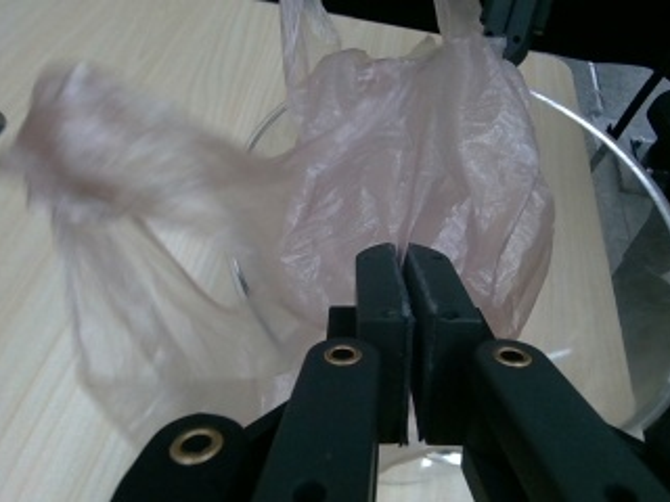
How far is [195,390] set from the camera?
271 mm

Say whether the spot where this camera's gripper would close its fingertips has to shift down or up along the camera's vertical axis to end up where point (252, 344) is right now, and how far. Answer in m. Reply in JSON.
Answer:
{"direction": "down", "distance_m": 0.050}

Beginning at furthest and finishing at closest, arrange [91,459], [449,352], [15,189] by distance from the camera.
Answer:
1. [15,189]
2. [91,459]
3. [449,352]

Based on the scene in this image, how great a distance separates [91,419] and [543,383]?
271 mm

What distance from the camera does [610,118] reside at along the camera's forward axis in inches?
57.29

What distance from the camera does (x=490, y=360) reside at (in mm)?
70

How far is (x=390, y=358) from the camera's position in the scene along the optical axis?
0.081m

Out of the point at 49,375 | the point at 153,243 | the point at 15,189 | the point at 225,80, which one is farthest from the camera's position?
the point at 225,80

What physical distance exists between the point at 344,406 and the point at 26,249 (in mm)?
334

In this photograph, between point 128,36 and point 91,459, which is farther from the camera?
point 128,36

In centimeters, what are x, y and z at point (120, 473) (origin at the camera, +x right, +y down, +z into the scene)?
(-11.5, 12.0, 24.9)

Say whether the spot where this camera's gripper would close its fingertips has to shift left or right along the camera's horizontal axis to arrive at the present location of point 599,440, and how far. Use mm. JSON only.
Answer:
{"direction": "right", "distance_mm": 16}

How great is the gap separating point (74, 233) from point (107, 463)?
15.3 cm

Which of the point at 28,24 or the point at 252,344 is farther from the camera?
the point at 28,24

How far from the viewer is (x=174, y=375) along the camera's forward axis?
275mm

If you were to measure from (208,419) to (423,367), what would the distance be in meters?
0.039

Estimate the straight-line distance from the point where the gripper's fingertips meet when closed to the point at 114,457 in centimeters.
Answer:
22.2

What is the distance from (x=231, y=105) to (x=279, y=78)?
0.191 feet

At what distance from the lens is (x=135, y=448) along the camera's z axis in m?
0.256

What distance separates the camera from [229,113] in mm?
405

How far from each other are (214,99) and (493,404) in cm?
40.5

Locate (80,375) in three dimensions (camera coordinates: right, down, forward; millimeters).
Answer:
(-150, 74, 276)

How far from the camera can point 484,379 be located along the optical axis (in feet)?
0.221

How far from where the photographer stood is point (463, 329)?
0.078 m

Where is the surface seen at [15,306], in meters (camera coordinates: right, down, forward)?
(-0.202, 0.035, 0.297)

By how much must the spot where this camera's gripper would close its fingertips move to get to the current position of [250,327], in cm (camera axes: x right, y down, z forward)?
(-6.8, 4.1, 17.6)

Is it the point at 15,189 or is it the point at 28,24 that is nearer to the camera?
the point at 15,189
